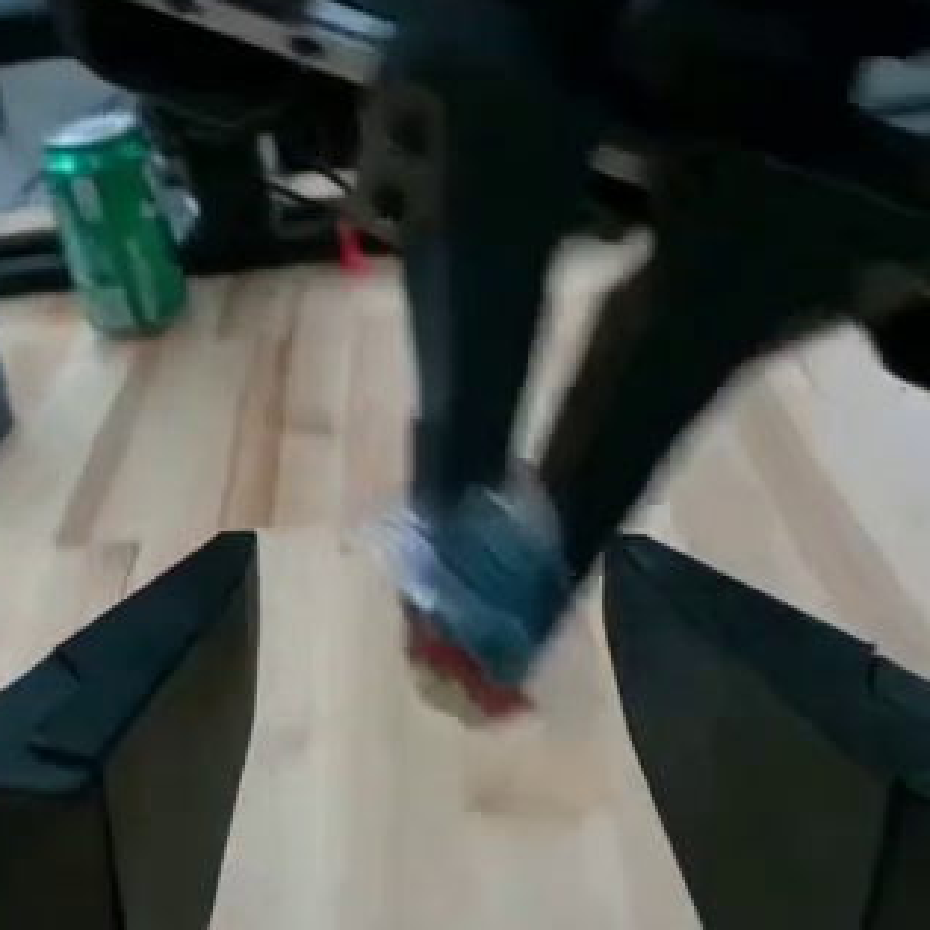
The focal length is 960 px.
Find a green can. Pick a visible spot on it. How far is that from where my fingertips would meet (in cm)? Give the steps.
Where the fingertips would meet: at (436, 574), depth ≈ 11.0 cm
Green can: at (98, 163), depth ≈ 53.0 cm
Ahead = object depth − fingertip depth = 53.0 − 11.0 = 42.0 cm
Right of the fingertips ≈ -14.8 cm
Down from the fingertips ≈ -15.4 cm
Distance = √(ahead² + right² + down²) = √(42.0² + (-14.8)² + (-15.4)²) = 47.1 cm
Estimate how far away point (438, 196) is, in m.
0.123
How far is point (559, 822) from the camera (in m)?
0.280
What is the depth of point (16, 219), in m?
0.770
